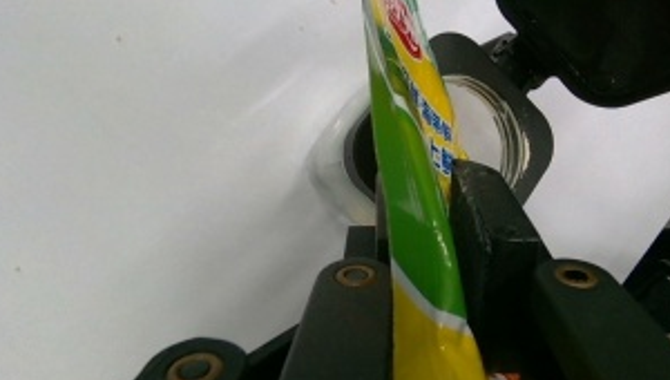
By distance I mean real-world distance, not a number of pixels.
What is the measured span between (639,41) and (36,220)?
0.249 metres

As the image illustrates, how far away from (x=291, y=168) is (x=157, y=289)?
0.277ft

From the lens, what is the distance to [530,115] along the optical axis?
19.4 centimetres

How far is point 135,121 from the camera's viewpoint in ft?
0.760

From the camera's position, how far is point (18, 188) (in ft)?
0.719

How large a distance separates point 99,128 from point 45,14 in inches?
2.06

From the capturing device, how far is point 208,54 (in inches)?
9.48

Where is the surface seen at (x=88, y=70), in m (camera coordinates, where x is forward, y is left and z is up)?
(0.227, 0.108, 0.053)

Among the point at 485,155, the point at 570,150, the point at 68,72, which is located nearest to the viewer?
the point at 485,155

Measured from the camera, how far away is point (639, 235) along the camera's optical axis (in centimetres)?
31.3

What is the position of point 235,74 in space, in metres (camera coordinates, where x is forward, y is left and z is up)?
(0.244, 0.048, 0.056)

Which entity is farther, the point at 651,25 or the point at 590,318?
the point at 651,25

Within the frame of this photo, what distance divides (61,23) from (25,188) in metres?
0.073

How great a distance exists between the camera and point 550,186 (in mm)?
294

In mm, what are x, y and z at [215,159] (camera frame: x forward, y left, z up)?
(241, 56, 14)

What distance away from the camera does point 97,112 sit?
22.8cm

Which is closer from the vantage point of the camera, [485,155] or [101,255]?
[485,155]

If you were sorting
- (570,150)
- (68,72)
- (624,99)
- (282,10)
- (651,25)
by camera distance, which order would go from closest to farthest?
(651,25)
(624,99)
(68,72)
(282,10)
(570,150)

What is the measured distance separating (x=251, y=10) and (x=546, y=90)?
0.597ft

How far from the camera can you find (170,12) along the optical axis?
0.236m

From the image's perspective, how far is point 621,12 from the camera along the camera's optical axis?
0.152 meters

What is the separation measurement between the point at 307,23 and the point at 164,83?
0.251 ft
